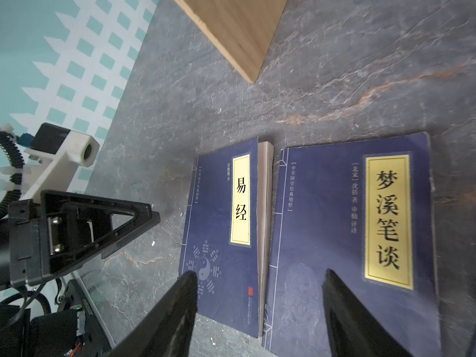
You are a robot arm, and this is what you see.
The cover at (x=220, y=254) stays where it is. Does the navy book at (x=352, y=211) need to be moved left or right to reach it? left
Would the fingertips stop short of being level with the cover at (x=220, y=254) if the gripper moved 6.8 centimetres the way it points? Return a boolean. true
